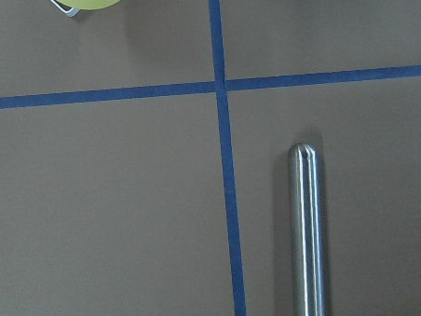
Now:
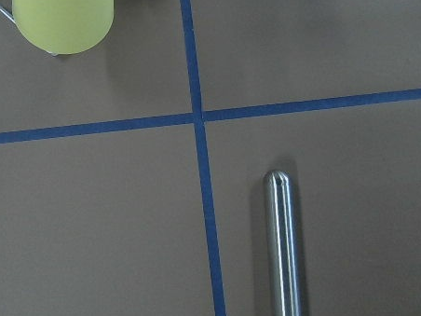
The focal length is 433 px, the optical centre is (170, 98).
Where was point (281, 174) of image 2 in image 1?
[308, 148]
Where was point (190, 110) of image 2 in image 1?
[212, 78]
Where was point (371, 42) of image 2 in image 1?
[406, 12]
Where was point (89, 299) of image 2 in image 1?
[102, 272]
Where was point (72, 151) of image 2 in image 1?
[87, 117]
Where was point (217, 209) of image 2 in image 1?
[238, 182]
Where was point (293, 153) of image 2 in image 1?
[320, 126]
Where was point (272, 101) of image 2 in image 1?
[299, 71]
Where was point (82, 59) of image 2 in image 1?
[100, 21]
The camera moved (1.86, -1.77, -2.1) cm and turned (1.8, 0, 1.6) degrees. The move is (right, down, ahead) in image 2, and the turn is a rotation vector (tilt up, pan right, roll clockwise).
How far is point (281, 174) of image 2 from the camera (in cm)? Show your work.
In image 1: (308, 148)
Lens distortion: small
With the camera's turn undone = (308, 148) rotated by (-1.8, 0, -1.6) degrees = (310, 158)
Shift in x = 310 - 281 = 29 px
Pixels from centre = 310 - 170 = 140 px
Depth = (focal length * move right - pixels from centre * move ahead) / shift = (433 * 1.86 - 140 * (-2.1)) / 29 = (805.38 - (-294)) / 29 = 1099.38 / 29 = 37.9 cm
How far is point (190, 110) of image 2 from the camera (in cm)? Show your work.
In image 1: (212, 78)
Lens distortion: small
With the camera's turn undone = (212, 78) rotated by (-1.8, 0, -1.6) degrees = (212, 90)
Shift in x = 212 - 190 = 22 px
Pixels from centre = 212 - 170 = 42 px
Depth = (focal length * move right - pixels from centre * move ahead) / shift = (433 * 1.86 - 42 * (-2.1)) / 22 = (805.38 - (-88.2)) / 22 = 893.58 / 22 = 40.6 cm
